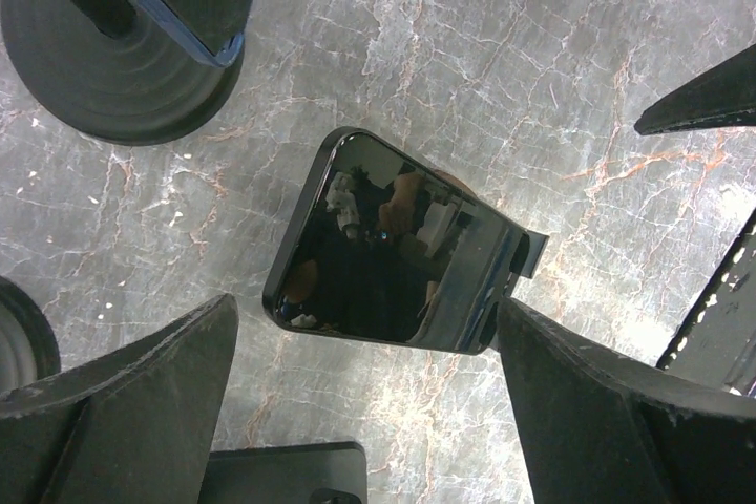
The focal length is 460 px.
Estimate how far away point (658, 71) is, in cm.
27.1
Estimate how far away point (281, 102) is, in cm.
24.5
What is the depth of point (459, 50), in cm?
25.6
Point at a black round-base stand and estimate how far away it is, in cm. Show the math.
Pixel: (102, 85)
Edges: (17, 72), (239, 72)
Size in pixels = 239 - 17 = 222 px
True size: about 10.4 cm
Distance = focal length * true size / size in pixels = 460 * 10.4 / 222 = 21.5 cm
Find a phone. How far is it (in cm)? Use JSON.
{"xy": [384, 251], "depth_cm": 16.9}
